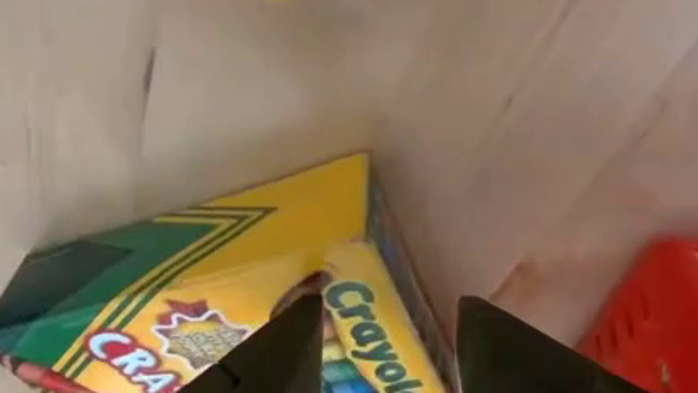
1. Give me the fingertip distance to the yellow-green crayon box at x=129, y=306.
Options: 0.057 metres | 0.085 metres
0.057 metres
